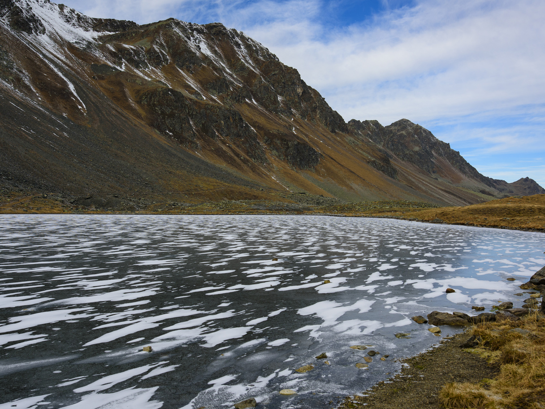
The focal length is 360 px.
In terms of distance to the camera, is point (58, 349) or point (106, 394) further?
point (58, 349)

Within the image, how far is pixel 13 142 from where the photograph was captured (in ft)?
214

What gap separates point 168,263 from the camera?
14506mm

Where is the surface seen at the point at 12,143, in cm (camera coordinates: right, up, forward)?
(-4654, 1083, 6473)

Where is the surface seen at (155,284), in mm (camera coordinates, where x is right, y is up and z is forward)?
(-3551, -2450, 10930)

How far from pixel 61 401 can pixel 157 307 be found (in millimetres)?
4092

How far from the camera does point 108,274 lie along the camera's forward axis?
477 inches

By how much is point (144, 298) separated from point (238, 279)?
10.8 feet

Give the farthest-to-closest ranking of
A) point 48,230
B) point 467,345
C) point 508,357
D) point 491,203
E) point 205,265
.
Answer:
point 491,203, point 48,230, point 205,265, point 467,345, point 508,357

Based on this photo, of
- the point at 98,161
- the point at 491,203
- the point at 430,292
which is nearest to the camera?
the point at 430,292

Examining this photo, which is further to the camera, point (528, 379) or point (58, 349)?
point (58, 349)

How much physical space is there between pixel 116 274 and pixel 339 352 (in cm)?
864

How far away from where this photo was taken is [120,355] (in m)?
6.08

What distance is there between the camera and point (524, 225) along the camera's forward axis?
3719cm

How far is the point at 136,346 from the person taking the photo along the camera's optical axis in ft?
21.1

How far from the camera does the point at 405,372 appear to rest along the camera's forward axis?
565cm

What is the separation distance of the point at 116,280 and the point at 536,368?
10610mm

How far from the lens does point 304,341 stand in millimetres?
6954

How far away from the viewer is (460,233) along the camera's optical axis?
30.5 metres

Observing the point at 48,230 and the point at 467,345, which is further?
the point at 48,230

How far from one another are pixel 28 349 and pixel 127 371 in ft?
7.09

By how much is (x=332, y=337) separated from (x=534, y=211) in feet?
150

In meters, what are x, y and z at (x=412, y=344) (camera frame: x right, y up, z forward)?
(2.64, -2.66, 6.81)
